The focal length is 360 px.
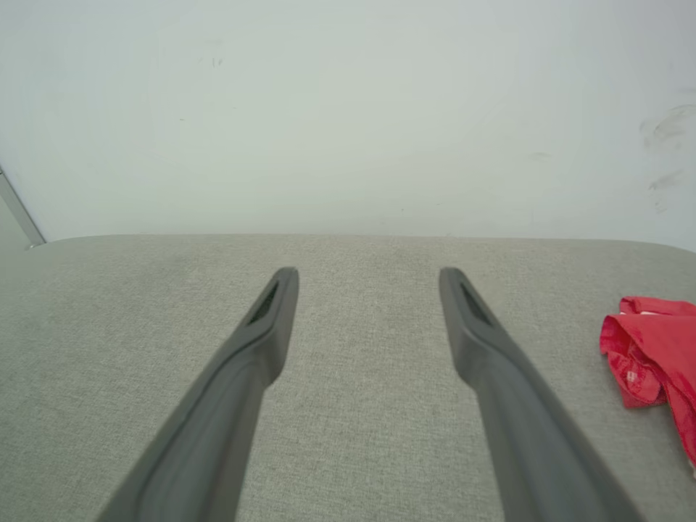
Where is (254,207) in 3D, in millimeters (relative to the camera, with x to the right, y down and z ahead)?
(-195, -113, 756)

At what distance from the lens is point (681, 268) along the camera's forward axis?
39.4 centimetres

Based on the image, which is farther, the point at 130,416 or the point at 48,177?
the point at 48,177

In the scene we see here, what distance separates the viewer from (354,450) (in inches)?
9.71

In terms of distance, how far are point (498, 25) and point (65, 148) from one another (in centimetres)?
90.1

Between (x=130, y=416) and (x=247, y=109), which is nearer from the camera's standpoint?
(x=130, y=416)

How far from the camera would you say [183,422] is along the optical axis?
0.064 m

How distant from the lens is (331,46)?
1.870ft

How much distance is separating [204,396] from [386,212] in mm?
645

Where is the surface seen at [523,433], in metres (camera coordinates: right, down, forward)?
(0.031, 0.031, 0.062)

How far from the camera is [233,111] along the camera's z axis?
661mm

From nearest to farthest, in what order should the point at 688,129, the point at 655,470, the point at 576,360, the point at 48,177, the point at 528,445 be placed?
the point at 528,445
the point at 655,470
the point at 576,360
the point at 688,129
the point at 48,177

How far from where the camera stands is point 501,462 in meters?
0.066

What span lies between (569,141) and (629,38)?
6.22 inches

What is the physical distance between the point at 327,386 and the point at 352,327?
0.233 feet

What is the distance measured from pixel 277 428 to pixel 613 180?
25.46 inches

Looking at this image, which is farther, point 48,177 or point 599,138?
point 48,177

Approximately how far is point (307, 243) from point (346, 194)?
20.8cm

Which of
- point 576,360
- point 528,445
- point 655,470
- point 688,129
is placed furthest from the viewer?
point 688,129

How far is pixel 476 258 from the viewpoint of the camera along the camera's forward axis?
0.438 meters

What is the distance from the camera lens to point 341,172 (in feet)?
2.212

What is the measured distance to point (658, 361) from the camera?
0.239 meters

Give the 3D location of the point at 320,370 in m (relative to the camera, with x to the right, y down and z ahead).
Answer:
(-0.024, 0.094, 0.306)
